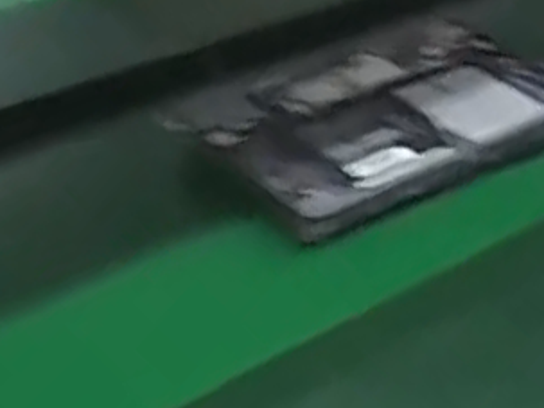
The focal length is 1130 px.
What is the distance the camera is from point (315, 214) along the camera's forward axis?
682mm

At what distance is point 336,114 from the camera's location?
784mm

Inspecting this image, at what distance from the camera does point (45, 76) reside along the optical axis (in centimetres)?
121.9

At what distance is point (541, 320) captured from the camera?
0.623 meters

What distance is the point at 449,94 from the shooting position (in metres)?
0.799

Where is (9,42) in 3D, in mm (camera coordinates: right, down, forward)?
(-257, -162, 1202)

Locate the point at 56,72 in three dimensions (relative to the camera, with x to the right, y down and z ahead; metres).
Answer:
(-0.216, -0.134, 1.224)

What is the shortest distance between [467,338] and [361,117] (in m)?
0.225

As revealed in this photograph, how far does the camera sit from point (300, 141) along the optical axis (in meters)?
0.750

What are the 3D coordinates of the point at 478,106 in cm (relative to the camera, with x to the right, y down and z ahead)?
(14.5, -6.9, 79.2)

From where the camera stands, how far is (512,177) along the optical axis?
2.396 feet

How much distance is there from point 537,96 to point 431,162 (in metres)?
0.126

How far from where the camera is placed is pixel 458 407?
578 mm

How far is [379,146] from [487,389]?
0.733 ft

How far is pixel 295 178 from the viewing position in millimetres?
713
